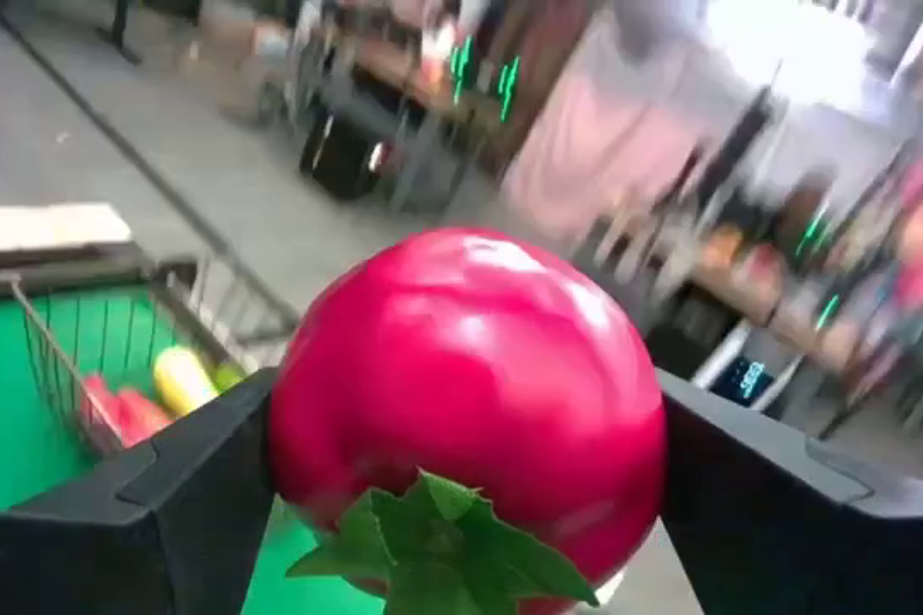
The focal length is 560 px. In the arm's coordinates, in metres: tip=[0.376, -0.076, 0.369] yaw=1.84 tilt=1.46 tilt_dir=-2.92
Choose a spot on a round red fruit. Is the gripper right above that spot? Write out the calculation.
Round red fruit: pixel (464, 402)
Going straight down, the gripper lands at: (476, 401)
Offset right in the picture: about -0.012 m
Offset up in the picture: about -0.025 m
Picture right, in the arm's axes = (cos(yaw), sin(yaw)) = (cos(1.84), sin(1.84)) = (-0.266, 0.964)
Picture up, in the arm's axes = (-sin(yaw), cos(yaw)) = (-0.964, -0.266)
Move = offset right * picture right + offset up * picture up = -0.012 * (-0.266, 0.964) + (-0.025) * (-0.964, -0.266) = (0.027, -0.005) m
Goal = tip + move = (0.376, -0.076) + (0.027, -0.005) = (0.403, -0.081) m
Length of the move = sqrt(0.027^2 + (-0.005)^2) = 0.027 m
Lined up (within 0.02 m)? 0.027 >= 0.02, so no
